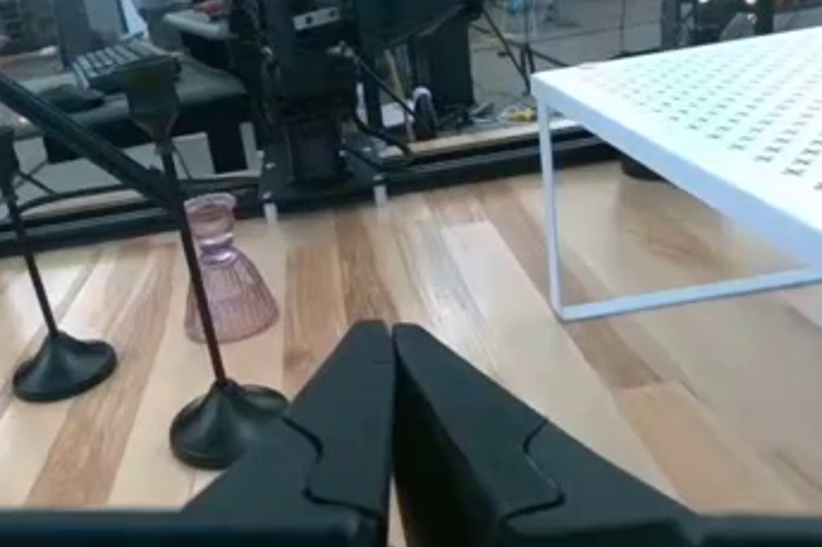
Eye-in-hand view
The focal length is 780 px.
Question: The distance from the gripper fingertips to the black holder at [72, 361] is what, in cm?
Answer: 44.3 centimeters.

